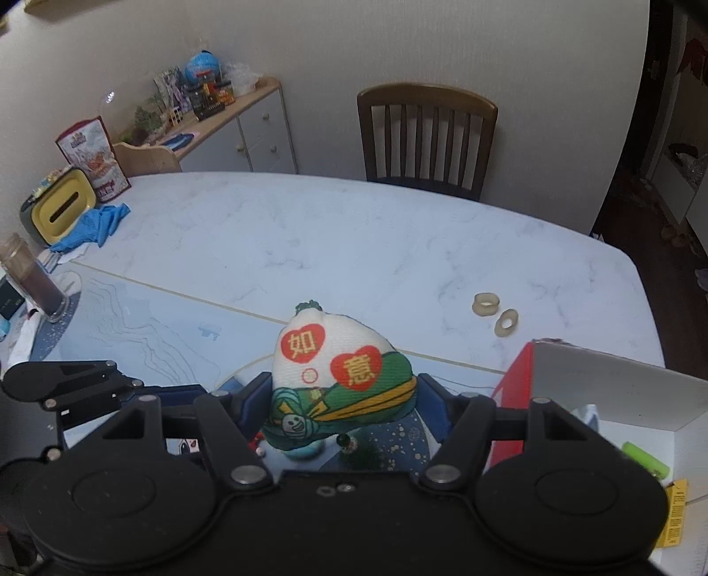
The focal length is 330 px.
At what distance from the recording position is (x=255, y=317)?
400 mm

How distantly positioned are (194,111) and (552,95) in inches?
47.78

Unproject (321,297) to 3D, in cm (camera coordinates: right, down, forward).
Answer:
(-3.3, -0.6, 41.0)

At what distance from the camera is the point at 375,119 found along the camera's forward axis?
1.012 metres

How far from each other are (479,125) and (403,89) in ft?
0.898

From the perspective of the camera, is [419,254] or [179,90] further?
[179,90]

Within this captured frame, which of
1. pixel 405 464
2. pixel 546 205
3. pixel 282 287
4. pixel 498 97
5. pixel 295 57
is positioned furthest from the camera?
pixel 546 205

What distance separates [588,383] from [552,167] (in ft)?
3.551

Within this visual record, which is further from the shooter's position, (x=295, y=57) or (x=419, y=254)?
(x=295, y=57)

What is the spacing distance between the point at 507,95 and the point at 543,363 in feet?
3.342

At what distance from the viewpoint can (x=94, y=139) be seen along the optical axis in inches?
21.44

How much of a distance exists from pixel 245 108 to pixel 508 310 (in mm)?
990

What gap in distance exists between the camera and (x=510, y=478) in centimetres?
5.1

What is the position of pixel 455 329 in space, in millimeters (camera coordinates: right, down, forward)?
(124, 30, 365)

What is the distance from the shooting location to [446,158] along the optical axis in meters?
1.044

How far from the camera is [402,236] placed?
464 millimetres

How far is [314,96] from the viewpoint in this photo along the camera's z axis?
105.9 centimetres

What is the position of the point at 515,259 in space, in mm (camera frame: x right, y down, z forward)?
(236, -61, 421)

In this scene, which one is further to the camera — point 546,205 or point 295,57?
point 546,205

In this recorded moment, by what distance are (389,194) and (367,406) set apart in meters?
0.468

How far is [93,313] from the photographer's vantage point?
43.4 cm

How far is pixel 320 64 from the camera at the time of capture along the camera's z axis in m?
0.946

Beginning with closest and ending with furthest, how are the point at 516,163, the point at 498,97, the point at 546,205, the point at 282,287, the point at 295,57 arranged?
1. the point at 282,287
2. the point at 498,97
3. the point at 295,57
4. the point at 516,163
5. the point at 546,205
